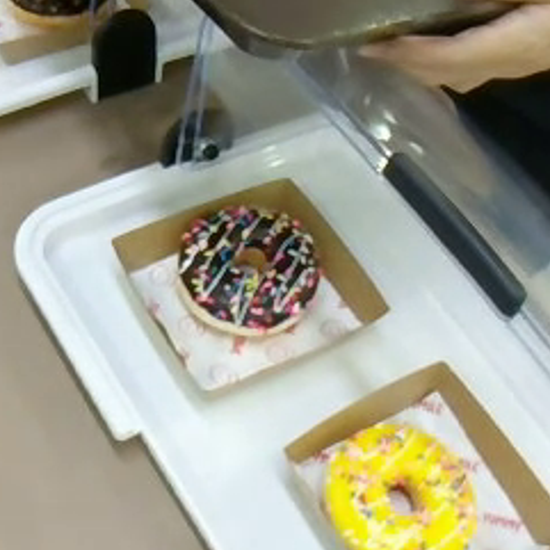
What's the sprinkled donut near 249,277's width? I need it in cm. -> 9.3 centimeters
